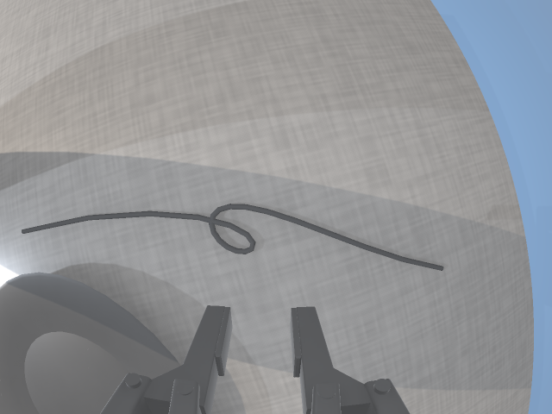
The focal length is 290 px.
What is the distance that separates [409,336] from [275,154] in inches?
7.31

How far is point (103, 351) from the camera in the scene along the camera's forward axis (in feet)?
0.608

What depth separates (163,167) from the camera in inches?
8.18

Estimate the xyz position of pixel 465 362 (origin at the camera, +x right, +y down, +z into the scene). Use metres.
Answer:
(0.183, 0.150, 0.211)

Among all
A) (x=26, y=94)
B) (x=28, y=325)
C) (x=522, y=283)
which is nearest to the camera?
(x=28, y=325)

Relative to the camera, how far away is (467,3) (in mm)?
1085

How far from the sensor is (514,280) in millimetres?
223

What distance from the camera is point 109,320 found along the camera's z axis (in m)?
0.177

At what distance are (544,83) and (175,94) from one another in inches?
78.84

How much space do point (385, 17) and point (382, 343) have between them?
1.006 ft

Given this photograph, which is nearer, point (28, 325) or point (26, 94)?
point (28, 325)

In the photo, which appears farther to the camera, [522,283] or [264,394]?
[522,283]

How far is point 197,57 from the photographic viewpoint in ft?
0.717

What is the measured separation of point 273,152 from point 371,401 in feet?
0.596

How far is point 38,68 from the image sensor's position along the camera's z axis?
0.677 ft

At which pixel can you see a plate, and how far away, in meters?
(61, 347), 0.181 meters

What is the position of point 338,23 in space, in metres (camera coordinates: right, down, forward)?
(0.059, -0.173, 0.233)

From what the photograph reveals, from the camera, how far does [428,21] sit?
0.801ft
